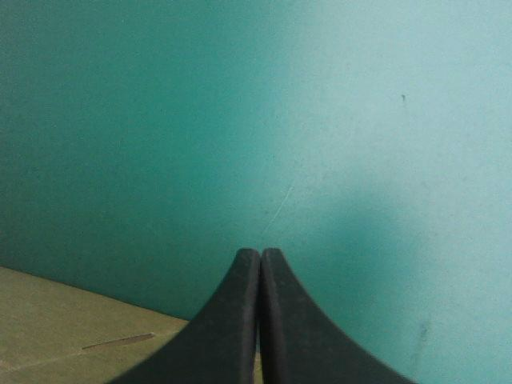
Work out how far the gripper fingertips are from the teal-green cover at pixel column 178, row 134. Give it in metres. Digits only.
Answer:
0.195
